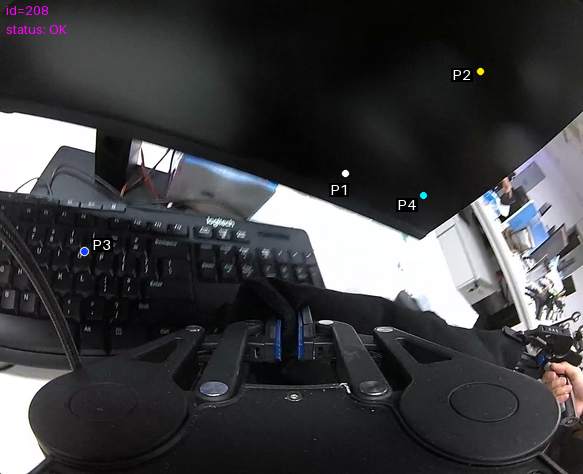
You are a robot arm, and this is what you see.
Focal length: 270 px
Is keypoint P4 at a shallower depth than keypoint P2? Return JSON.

{"estimate": false}

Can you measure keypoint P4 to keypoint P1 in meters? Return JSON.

{"estimate_m": 0.067}

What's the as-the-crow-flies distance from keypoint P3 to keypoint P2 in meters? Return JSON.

{"estimate_m": 0.268}

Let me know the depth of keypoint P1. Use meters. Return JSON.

{"estimate_m": 0.162}

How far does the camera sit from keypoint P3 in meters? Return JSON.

{"estimate_m": 0.149}

